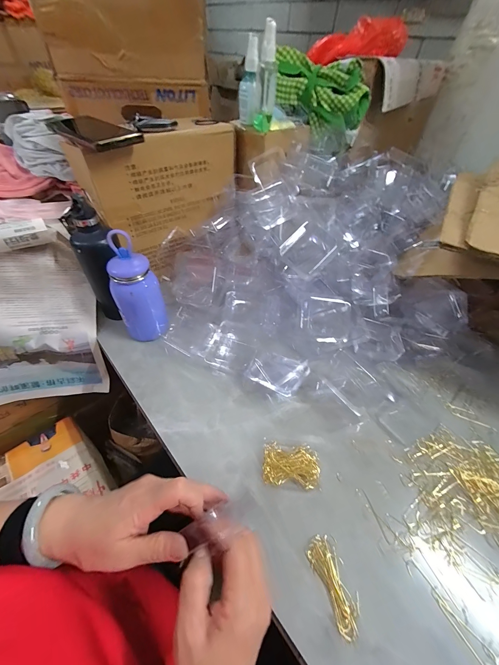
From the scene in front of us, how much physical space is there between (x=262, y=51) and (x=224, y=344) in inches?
19.13

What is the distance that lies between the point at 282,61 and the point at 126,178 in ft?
1.319

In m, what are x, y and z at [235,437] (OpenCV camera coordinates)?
(-0.020, 0.150, 0.375)

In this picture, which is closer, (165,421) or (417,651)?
(417,651)

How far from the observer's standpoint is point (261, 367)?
441 millimetres

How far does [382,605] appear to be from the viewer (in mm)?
270

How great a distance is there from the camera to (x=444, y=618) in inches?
10.48

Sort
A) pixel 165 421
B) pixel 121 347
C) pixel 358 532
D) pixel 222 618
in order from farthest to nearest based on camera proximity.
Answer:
pixel 121 347 > pixel 165 421 > pixel 358 532 > pixel 222 618

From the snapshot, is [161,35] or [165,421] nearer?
[165,421]

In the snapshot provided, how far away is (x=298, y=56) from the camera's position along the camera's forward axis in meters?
0.522

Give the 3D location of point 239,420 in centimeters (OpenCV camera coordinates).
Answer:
(-1.4, 13.2, 39.4)

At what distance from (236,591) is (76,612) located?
125mm

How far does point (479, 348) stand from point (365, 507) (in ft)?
1.324

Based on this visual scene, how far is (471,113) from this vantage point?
702mm

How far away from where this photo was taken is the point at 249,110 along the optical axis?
50.7 centimetres

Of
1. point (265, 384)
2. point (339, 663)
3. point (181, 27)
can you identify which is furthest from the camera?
point (181, 27)

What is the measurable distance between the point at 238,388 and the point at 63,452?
47.9 cm

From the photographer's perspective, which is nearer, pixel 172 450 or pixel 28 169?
pixel 172 450

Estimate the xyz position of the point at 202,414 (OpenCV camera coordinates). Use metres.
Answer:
(-0.071, 0.125, 0.397)

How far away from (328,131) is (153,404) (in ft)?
2.015

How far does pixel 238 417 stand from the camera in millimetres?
397

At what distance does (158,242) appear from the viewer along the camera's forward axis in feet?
1.797

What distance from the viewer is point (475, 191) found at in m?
0.456
